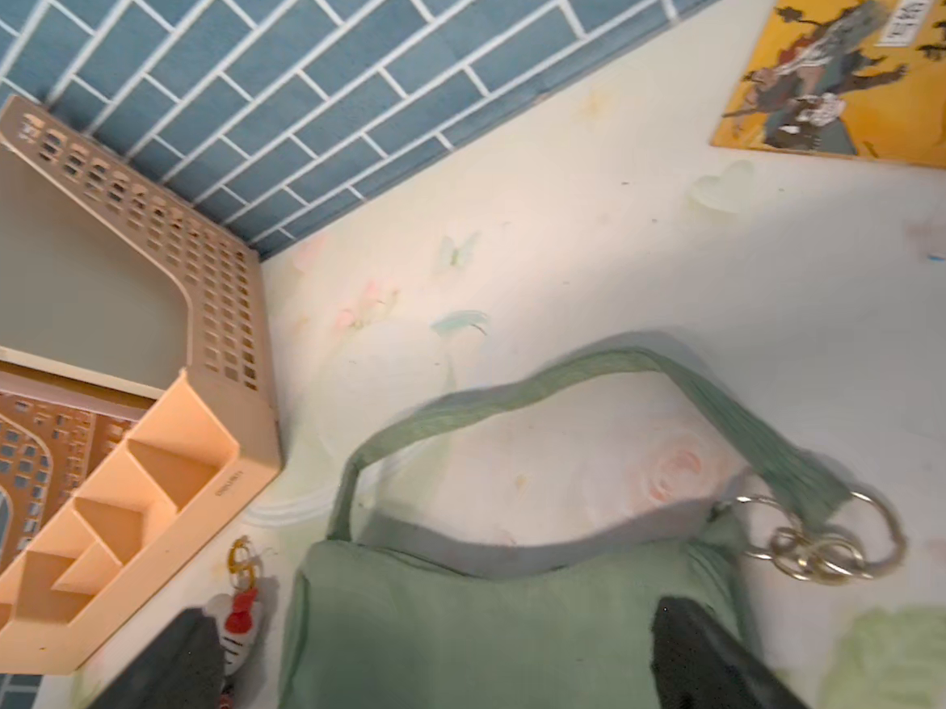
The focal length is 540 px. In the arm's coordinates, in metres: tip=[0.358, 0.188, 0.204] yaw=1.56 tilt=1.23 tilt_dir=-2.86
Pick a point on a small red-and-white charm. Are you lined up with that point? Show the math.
Small red-and-white charm: pixel (240, 618)
Where the gripper would land if it went straight down: (737, 706)
Error right in the image ~ -0.302 m
Error up in the image ~ 0.058 m
Image right, in the arm's axes = (cos(yaw), sin(yaw)) = (cos(1.56), sin(1.56)) = (0.011, 1.000)
Image up, in the arm's axes = (-sin(yaw), cos(yaw)) = (-1.000, 0.011)
Move = error right * image right + error up * image up = -0.302 * (0.011, 1.000) + 0.058 * (-1.000, 0.011) = (-0.061, -0.301) m
Target = tip + move = (0.358, 0.188) + (-0.061, -0.301) = (0.297, -0.113) m
Distance to move = sqrt((-0.061)**2 + (-0.301)**2) = 0.307 m
Lined up (within 0.02 m)? 0.307 >= 0.02, so no
